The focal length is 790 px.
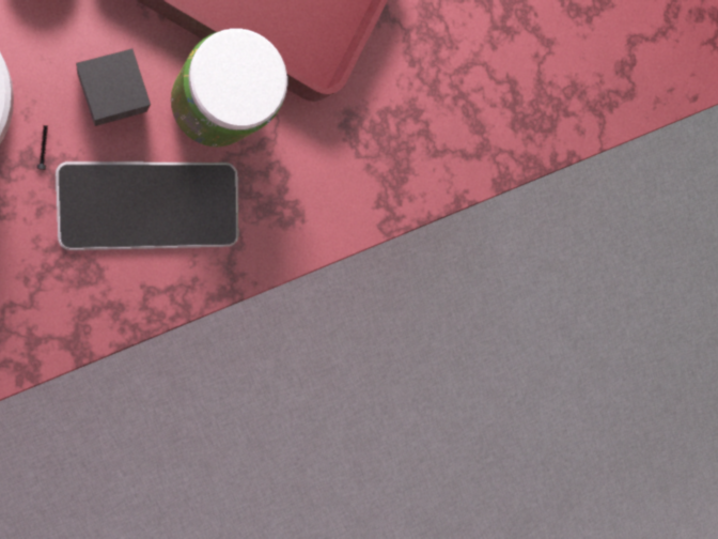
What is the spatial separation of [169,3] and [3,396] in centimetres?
36.9

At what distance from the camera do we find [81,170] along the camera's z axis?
0.678 m

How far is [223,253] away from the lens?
0.731 meters

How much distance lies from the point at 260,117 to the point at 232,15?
0.168 m

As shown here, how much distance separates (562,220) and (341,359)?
583 millimetres

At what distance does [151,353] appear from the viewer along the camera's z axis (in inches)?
58.29

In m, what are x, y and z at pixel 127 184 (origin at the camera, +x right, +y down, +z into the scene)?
(-0.206, -0.076, 0.691)

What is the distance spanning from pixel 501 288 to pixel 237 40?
1.210m

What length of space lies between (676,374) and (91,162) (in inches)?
62.23

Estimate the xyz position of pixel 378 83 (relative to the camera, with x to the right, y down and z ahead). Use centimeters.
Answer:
(1.9, -18.1, 77.1)

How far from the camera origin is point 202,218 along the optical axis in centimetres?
71.5

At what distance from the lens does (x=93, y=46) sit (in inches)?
26.88

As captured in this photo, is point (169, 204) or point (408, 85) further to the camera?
point (408, 85)

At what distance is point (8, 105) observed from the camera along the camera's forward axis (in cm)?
63.3

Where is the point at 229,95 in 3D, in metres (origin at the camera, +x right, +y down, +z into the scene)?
(-0.099, -0.132, 0.594)

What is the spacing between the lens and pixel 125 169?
27.16 inches

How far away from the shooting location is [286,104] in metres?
0.742

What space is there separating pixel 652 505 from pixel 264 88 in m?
1.635

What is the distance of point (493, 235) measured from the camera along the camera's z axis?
170.2 centimetres
